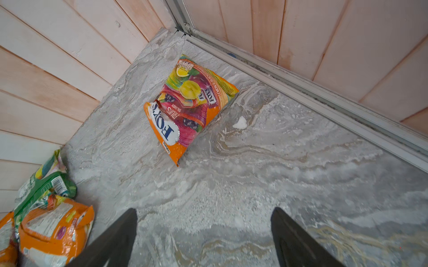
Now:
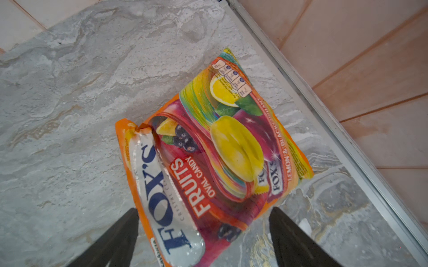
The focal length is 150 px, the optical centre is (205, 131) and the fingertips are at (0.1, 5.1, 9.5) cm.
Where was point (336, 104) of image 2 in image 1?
[267, 54]
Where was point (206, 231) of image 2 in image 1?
[179, 123]
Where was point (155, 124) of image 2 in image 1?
[157, 98]
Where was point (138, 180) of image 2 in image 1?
[153, 120]
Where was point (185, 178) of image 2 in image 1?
[171, 111]
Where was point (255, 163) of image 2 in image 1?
[196, 91]
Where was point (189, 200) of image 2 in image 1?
[171, 115]
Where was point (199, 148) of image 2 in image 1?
[175, 98]
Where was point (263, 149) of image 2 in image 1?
[200, 85]
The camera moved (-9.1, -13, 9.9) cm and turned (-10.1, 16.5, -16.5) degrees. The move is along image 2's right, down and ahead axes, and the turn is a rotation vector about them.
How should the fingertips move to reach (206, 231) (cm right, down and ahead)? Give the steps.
Same point in image 1: (179, 123)
Lens distortion: small
With the camera's turn undone = (179, 123) rotated by (10.1, -16.5, 16.5) degrees = (138, 79)
Disparity in y = 79 − 231 = -152 px
Pixels from centre = 79 − 131 = -52 px
Depth = (focal length × move down − pixels from centre × move ahead) ÷ disparity = (150 × (-13) − (-52) × 9.9) ÷ (-152) = (-1950 − (-514.8)) ÷ (-152) = -1435.2 ÷ (-152) = 9.4 cm
Right of the camera ≈ 0.1 cm
Down from the camera ≈ 5.9 cm
From the fingertips = (right, down, depth) − fingertips = (0.1, 5.9, 9.4) − (0.1, 5.1, 9.5) = (0.0, 0.8, -0.1) cm
Would closing now pinch that exact spot? yes
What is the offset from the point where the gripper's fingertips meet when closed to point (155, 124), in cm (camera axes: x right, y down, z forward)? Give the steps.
Same point in image 1: (157, 98)
Lens distortion: small
With the camera's turn undone = (157, 98) rotated by (10.1, -16.5, 16.5) degrees = (117, 39)
Disparity in y = 39 − 124 = -85 px
Pixels from centre = 39 − 131 = -92 px
Depth = (focal length × move down − pixels from centre × move ahead) ÷ disparity = (150 × (-13) − (-92) × 9.9) ÷ (-85) = (-1950 − (-910.8)) ÷ (-85) = -1039.2 ÷ (-85) = 12.2 cm
Right of the camera = (x − centre x) × depth ÷ focal length = (155 − 205) × 12.2 ÷ 150 = -4.1 cm
Down from the camera = (y − centre y) × depth ÷ focal length = (124 − 131) × 12.2 ÷ 150 = -0.6 cm
From the fingertips = (right, down, depth) − fingertips = (-4.1, -0.6, 12.2) − (0.1, 5.1, 9.5) = (-4.2, -5.7, 2.7) cm
Would closing now pinch that exact spot? no
